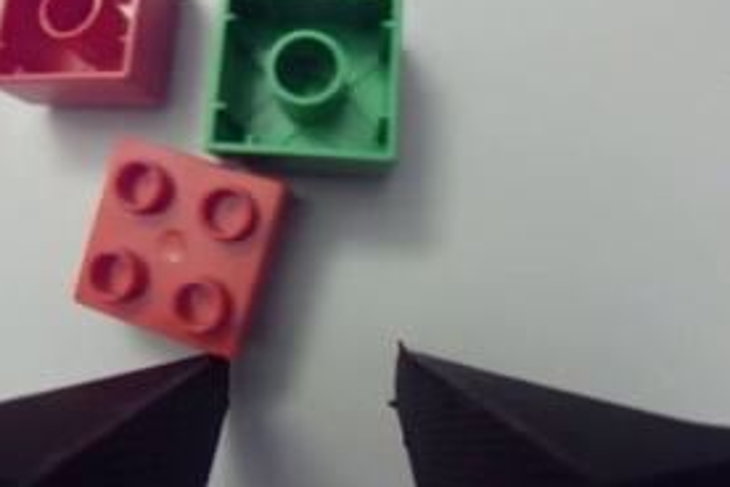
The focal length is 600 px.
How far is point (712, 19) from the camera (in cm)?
11.6
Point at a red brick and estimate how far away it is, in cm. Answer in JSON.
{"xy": [83, 17], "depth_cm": 11.1}
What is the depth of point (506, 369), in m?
0.11
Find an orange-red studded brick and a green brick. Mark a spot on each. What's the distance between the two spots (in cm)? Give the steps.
Orange-red studded brick: at (186, 242), depth ~ 10.3 cm
Green brick: at (305, 64), depth ~ 10.6 cm
Offset in the image plane ~ 3.8 cm
Depth offset = 10.6 - 10.3 = 0.3 cm
Total distance = sqrt(offset in the image plane**2 + depth offset**2) = sqrt(3.8**2 + 0.3**2) = 3.8 cm
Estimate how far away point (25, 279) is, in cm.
12.1
